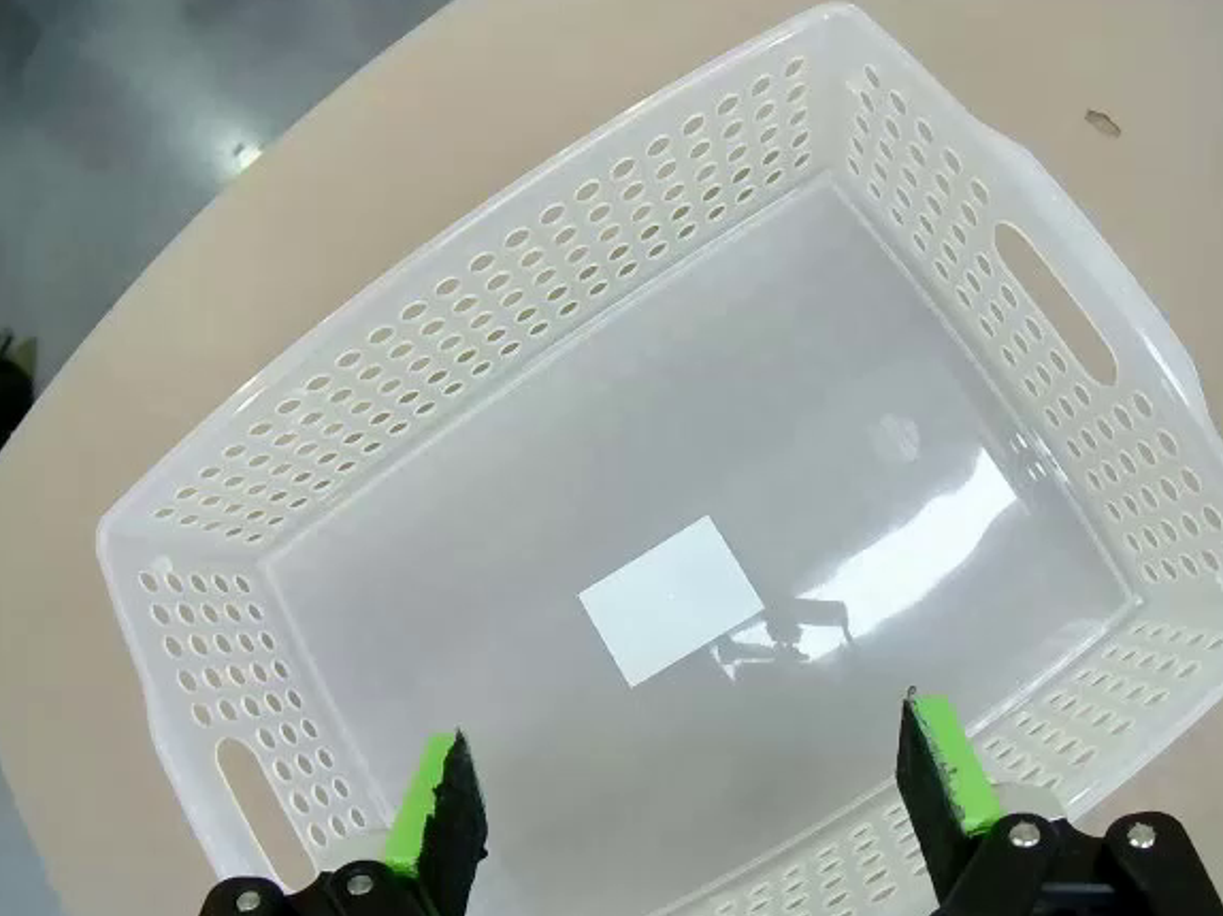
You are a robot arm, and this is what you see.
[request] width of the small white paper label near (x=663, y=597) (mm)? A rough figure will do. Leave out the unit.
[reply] 35
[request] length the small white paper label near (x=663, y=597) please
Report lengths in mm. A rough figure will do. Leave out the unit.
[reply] 50
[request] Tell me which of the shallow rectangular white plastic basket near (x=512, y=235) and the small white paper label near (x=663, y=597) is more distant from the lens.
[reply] small white paper label
